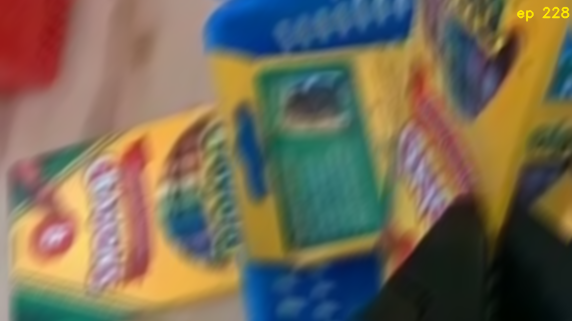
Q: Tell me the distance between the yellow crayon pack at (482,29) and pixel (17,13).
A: Approximately 22.4cm.
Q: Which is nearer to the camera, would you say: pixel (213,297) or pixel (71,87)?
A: It's pixel (213,297).
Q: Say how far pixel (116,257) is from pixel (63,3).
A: Around 12.3cm, point to point.
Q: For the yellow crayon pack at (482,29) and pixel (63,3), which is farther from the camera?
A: Pixel (63,3) is deeper.
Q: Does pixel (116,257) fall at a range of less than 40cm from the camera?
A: Yes
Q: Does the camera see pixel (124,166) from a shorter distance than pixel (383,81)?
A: No
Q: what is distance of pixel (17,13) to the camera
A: I'd estimate 27.4cm.
